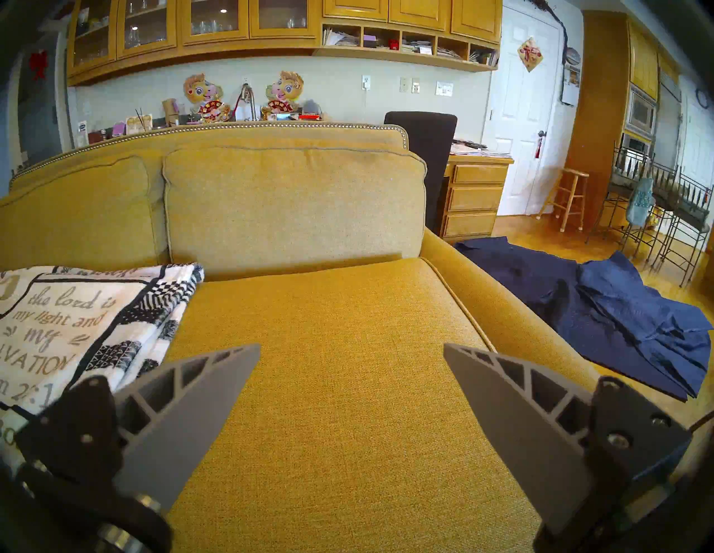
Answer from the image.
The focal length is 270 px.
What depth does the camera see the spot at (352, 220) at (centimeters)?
62.0 centimeters from the camera.
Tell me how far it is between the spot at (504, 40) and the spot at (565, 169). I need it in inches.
The distance is about 57.0 inches.
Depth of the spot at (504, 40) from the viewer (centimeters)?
I'd say 193.4 centimeters.
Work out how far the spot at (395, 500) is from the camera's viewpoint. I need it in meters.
0.201 meters from the camera.
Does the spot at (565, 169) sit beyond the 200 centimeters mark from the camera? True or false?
true
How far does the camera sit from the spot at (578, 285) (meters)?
I'd estimate 1.658 meters.
